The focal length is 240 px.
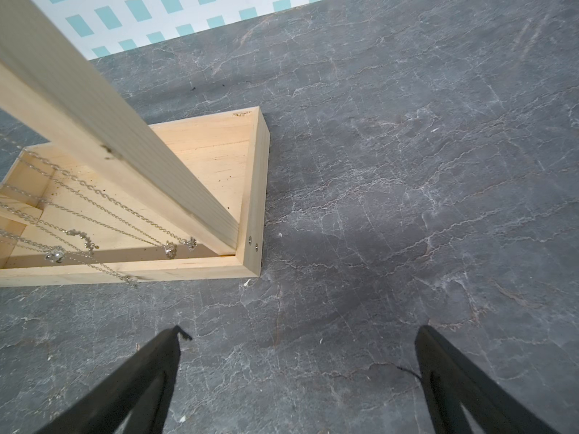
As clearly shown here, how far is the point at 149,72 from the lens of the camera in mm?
395

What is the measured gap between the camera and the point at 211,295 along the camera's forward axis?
0.700ft

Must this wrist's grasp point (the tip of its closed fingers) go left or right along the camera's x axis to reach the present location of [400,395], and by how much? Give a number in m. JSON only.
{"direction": "right", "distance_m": 0.068}

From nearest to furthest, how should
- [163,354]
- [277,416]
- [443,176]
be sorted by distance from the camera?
[163,354], [277,416], [443,176]

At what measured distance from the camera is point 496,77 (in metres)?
0.244

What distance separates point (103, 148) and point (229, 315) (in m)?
0.153

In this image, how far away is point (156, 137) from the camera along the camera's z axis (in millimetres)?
110

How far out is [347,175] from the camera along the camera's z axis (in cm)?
23.4

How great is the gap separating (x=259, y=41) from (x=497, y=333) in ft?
1.392

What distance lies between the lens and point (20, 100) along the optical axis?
70 millimetres

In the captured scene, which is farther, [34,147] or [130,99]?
[130,99]

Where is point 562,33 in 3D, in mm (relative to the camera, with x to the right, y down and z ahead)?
(298, -186, 250)

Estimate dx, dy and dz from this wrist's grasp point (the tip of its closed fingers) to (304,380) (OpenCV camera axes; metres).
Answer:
(0.007, 0.058, 0.076)

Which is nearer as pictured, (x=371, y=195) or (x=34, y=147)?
(x=371, y=195)

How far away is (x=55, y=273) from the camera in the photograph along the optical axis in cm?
21.4

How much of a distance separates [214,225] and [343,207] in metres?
0.118

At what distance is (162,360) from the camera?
89mm

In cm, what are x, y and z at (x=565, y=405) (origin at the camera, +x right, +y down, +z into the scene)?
(15.9, 10.1, 13.7)

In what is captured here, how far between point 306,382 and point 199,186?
14.2cm

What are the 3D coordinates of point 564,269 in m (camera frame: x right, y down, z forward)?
(0.192, 0.034, 0.164)

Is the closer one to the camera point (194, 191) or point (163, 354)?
point (163, 354)

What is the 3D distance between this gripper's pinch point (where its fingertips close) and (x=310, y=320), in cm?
9.5

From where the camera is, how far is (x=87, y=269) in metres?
0.207

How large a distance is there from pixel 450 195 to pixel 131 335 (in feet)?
0.969

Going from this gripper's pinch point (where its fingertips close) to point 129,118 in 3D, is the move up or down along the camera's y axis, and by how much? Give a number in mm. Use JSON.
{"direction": "up", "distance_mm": 84}

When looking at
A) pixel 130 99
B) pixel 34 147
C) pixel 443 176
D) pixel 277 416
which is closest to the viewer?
pixel 277 416

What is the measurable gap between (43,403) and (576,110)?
20.31 inches
